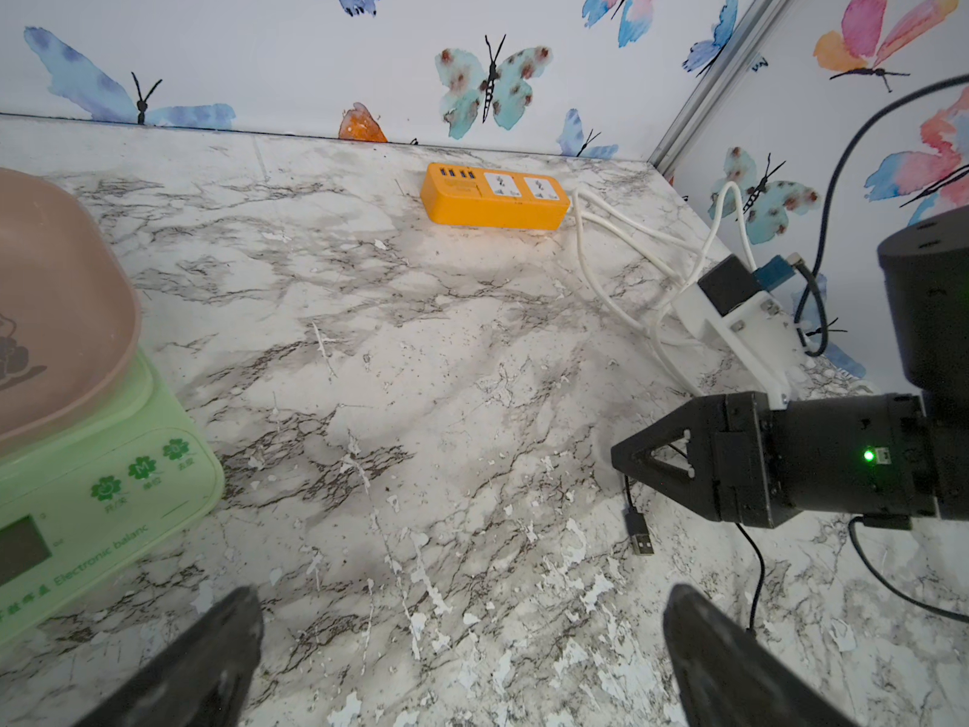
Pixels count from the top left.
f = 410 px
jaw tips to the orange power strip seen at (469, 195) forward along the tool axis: 0.36 m
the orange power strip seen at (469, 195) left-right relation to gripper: Right
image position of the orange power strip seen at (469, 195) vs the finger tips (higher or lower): Higher
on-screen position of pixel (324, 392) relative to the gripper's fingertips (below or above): Above
